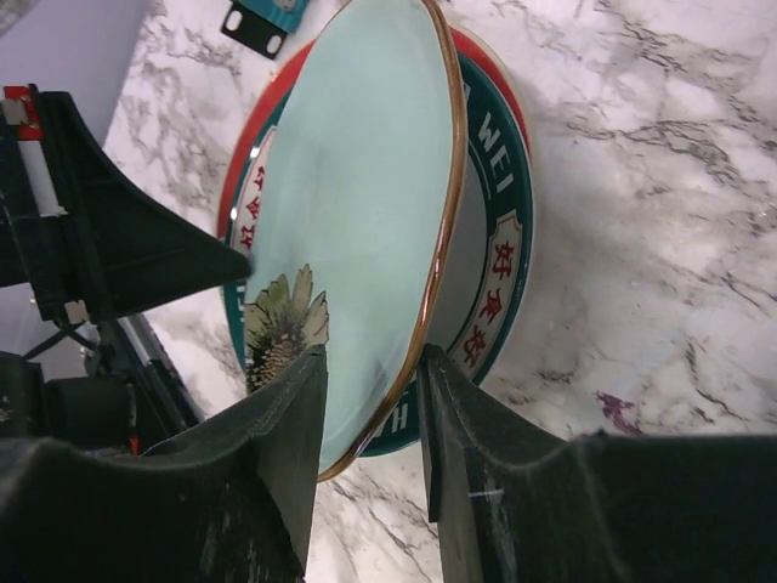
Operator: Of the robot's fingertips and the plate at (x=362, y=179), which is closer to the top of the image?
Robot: the plate at (x=362, y=179)
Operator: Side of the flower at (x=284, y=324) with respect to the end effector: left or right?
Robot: left
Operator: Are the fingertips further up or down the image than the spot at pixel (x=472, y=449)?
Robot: up
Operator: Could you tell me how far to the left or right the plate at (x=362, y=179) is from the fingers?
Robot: left 0.2 inches
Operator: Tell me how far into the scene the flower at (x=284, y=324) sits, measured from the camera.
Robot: 9.7 inches
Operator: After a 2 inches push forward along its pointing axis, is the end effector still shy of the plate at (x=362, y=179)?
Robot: yep
